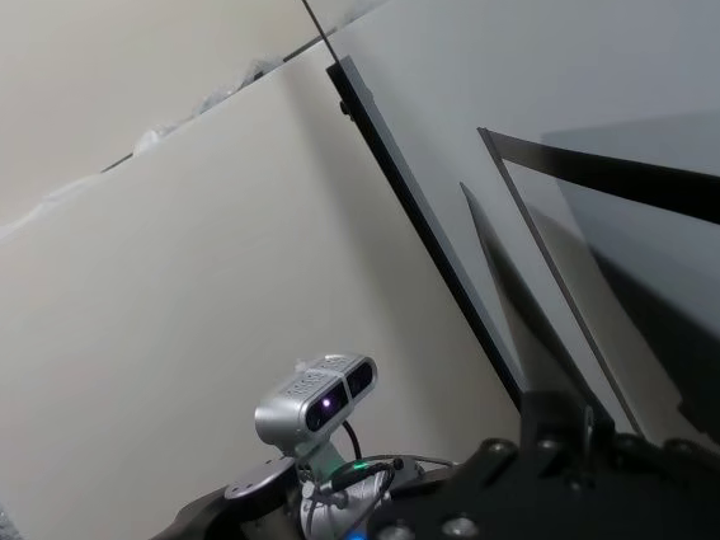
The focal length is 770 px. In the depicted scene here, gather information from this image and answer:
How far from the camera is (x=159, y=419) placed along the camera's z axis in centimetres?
112.0

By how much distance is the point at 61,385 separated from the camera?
1.112m

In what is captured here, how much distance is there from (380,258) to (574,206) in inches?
30.77

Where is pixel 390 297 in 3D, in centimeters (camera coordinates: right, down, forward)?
(4.4, 4.0, 110.6)

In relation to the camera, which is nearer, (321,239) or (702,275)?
(702,275)

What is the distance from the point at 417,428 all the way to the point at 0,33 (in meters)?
0.857

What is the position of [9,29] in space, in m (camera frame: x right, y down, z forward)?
(-0.524, -0.359, 1.172)

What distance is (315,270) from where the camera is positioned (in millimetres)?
1099

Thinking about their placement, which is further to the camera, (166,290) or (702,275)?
(166,290)

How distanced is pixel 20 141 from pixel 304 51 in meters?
0.473

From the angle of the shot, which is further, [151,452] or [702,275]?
[151,452]

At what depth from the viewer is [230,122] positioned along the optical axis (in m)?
1.072

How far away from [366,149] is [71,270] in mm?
448

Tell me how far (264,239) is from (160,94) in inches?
11.69

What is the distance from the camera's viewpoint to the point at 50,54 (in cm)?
117.9

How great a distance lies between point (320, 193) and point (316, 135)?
0.081 metres

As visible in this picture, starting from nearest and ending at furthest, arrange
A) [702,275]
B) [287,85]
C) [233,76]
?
[702,275] → [287,85] → [233,76]

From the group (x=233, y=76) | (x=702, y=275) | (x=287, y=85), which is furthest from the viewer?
(x=233, y=76)

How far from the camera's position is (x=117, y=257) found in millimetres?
1093

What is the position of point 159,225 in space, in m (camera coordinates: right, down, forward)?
(-0.282, -0.062, 1.089)

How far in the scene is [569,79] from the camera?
0.812ft

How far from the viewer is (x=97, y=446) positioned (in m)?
1.124

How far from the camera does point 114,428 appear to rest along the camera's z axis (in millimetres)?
1121
